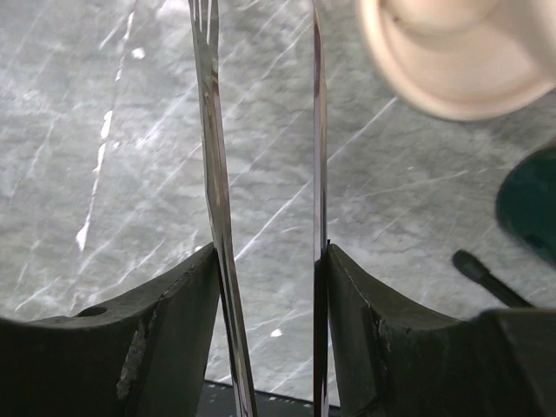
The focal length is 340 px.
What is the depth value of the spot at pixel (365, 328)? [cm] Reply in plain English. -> Roughly 6.9 centimeters from the viewpoint.
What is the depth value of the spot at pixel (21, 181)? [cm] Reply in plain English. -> Roughly 23.4 centimeters from the viewpoint.
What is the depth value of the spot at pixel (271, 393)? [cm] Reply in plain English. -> Roughly 33.6 centimeters from the viewpoint.
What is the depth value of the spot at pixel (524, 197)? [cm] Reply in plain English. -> Roughly 24.3 centimeters from the viewpoint.
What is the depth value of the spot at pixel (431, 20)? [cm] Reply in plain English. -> Roughly 18.8 centimeters from the viewpoint.
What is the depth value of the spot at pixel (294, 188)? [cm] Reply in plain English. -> Roughly 25.4 centimeters from the viewpoint.
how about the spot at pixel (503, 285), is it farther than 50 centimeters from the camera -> No
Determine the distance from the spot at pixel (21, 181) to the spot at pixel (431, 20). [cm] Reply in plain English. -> Straight line: 28.2 centimeters.
